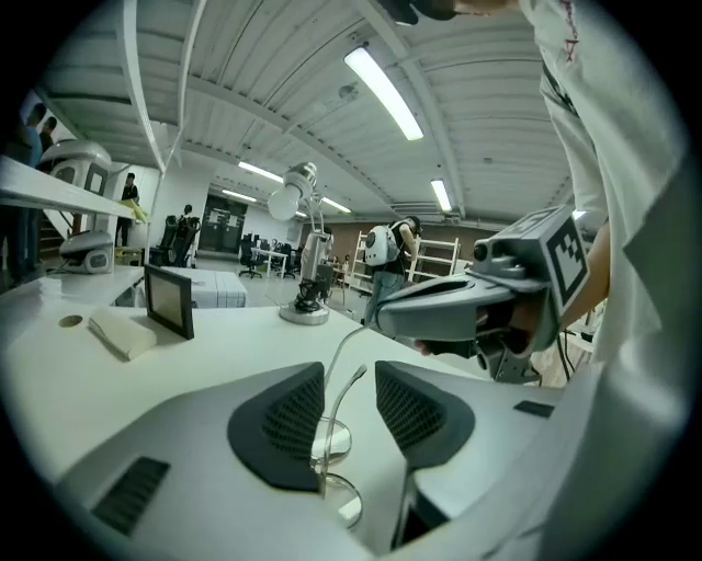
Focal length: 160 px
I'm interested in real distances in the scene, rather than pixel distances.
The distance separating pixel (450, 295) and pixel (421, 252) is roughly 193 in.
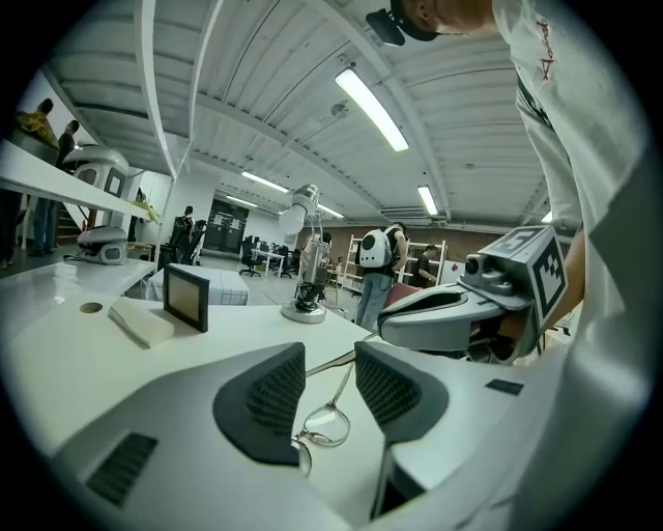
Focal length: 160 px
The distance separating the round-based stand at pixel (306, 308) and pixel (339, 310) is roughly 110 in.
